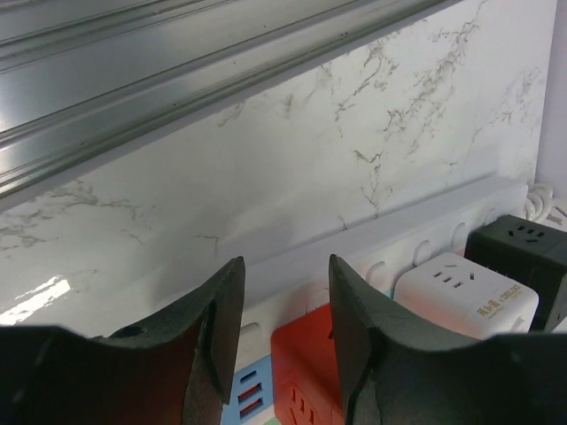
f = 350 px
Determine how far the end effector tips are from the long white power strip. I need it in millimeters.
roughly 17 mm
